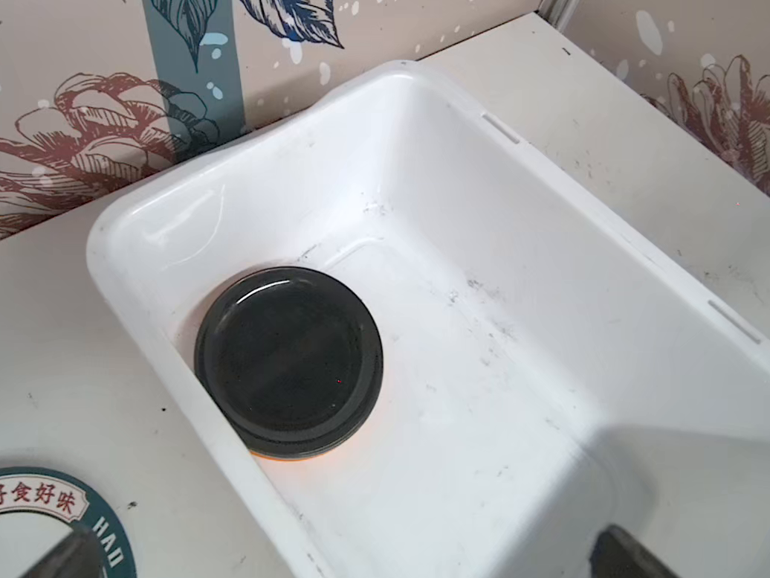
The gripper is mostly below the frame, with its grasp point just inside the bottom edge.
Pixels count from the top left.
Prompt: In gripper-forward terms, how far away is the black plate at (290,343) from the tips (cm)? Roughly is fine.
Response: Roughly 28 cm.

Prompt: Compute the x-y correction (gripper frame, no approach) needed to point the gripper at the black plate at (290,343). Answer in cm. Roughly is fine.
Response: The sideways and vertical offset from the gripper's axis to the black plate at (290,343) is 4 cm to the left and 15 cm down.

